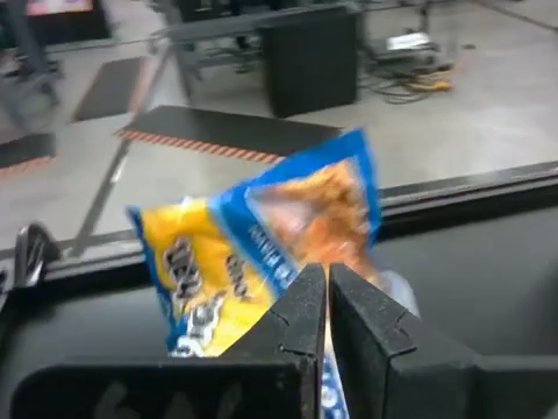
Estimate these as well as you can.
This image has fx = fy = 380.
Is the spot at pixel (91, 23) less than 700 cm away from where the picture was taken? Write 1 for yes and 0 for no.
1
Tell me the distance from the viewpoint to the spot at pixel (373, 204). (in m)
0.179 m.
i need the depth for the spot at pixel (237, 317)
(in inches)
6.9 in.
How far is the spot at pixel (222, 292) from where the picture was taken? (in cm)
17.7 cm.
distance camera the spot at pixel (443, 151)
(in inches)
77.8 in.
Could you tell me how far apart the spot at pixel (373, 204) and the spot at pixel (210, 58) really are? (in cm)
297.6 cm.
